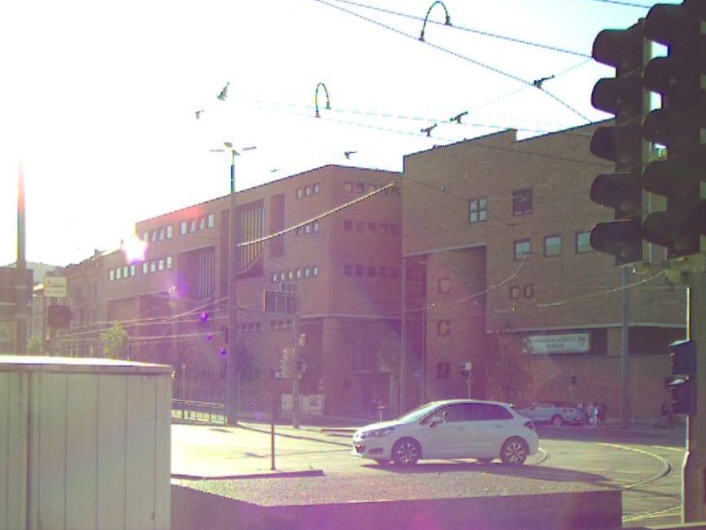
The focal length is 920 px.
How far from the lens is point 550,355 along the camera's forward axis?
6837 cm

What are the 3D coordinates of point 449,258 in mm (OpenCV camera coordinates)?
(7617, -401, 75768)

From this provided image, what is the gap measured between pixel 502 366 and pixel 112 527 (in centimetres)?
5513

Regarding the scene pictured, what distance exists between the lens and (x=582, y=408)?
53477mm

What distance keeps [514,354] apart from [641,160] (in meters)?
60.9

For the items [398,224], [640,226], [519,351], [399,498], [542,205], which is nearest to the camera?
[640,226]

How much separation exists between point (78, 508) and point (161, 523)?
1.98 meters

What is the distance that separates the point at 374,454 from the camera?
22020 mm

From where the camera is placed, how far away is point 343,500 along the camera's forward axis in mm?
12613

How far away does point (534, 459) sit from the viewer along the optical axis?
69.1ft

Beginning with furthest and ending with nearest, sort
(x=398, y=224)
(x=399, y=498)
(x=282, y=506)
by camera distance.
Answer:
(x=398, y=224)
(x=399, y=498)
(x=282, y=506)

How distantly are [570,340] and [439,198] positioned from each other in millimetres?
16126

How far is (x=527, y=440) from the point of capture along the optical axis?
21.5m

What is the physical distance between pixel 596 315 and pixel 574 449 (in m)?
42.6

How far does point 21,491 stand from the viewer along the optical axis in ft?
41.7

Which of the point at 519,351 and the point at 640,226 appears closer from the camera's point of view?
the point at 640,226

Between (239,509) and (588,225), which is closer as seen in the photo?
(588,225)

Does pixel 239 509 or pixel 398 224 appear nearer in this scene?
pixel 239 509

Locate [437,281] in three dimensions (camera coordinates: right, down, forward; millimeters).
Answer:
(7072, 1507, 80761)

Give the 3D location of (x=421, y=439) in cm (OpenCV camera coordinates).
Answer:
(152, 379, 2082)

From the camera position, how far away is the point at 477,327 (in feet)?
247

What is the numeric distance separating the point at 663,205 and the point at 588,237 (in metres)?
0.49

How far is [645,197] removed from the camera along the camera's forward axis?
570 cm
